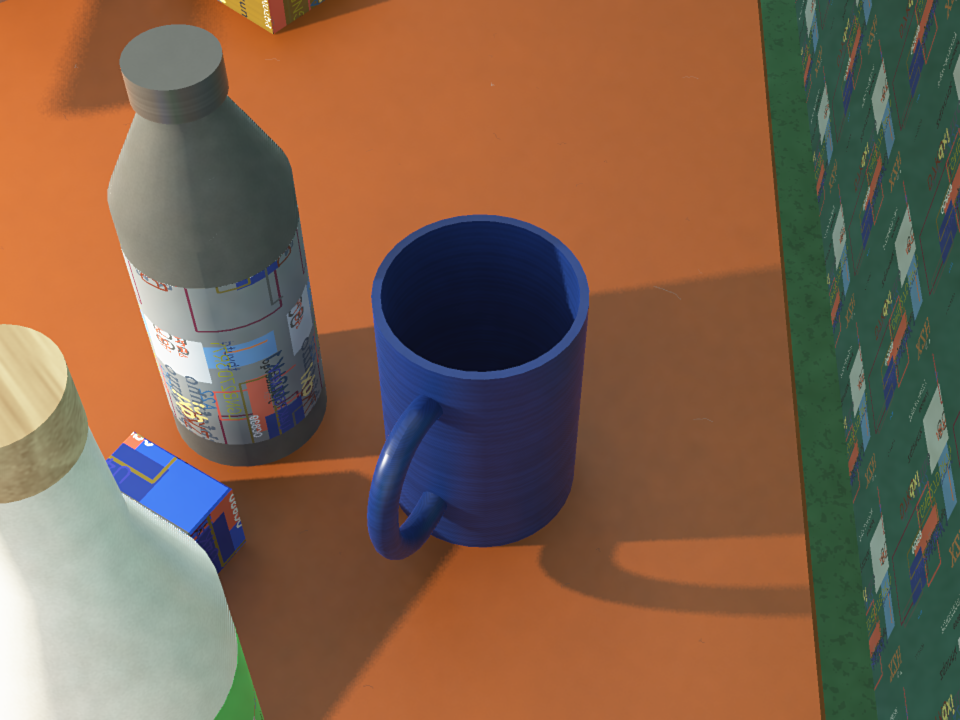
Q1. The mug length? [cm] A rough figure will do. Number only.
A1. 12

Q2. How far should the jaws open to grab the mug? [cm] A rough figure will do. Number only.
A2. 7

Q3. how far is it the mug at (476, 421) to the bottle at (215, 255)
[cm] A rough figure will do. Number only.
A3. 10

Q4. How broad is the bottle at (215, 255)? [cm] A rough figure will do. Number only.
A4. 6

Q5. depth from camera for the bottle at (215, 255)
[cm] A rough figure will do. Number only.
A5. 43

Q6. How far away does the mug sit from the point where this was shot? [cm] A rough figure will do. Number only.
A6. 44

